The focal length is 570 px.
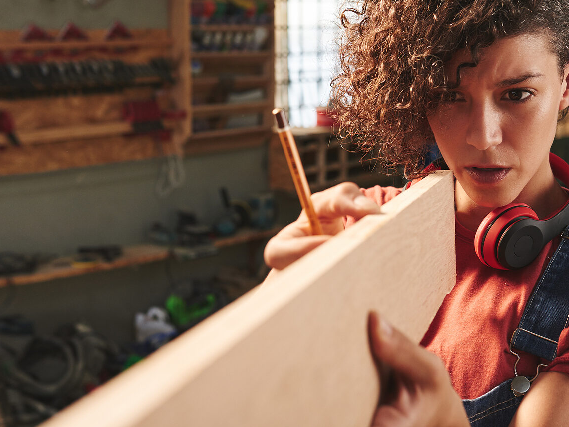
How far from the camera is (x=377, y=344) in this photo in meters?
0.54

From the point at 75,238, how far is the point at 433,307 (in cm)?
380

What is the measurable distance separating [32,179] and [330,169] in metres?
2.35

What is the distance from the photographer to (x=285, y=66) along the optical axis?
524 centimetres

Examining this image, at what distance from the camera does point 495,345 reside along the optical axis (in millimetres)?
898

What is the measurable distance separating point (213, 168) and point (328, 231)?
13.9ft

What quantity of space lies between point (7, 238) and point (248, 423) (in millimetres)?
3979

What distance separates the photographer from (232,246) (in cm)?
525

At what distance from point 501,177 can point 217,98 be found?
13.2 feet

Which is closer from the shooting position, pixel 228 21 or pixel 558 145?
pixel 558 145

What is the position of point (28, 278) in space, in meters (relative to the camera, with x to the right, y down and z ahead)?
(-1.58, 0.40, 3.60)

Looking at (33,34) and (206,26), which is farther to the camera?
(206,26)

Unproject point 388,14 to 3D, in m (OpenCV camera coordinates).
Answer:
(0.18, -0.35, 1.01)

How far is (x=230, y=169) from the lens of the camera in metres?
5.13

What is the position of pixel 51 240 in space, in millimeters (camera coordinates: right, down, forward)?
(-1644, 194, 4109)

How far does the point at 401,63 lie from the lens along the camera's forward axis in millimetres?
1023

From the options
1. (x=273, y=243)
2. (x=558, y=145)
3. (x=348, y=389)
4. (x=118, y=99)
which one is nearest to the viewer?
(x=348, y=389)

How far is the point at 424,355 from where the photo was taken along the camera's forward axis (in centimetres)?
55

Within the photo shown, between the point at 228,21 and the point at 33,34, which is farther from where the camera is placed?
the point at 228,21

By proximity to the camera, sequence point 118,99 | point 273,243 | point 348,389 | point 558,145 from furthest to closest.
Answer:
point 118,99, point 558,145, point 273,243, point 348,389

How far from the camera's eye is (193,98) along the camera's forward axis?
183 inches

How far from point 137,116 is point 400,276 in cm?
392

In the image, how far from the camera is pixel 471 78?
0.88m
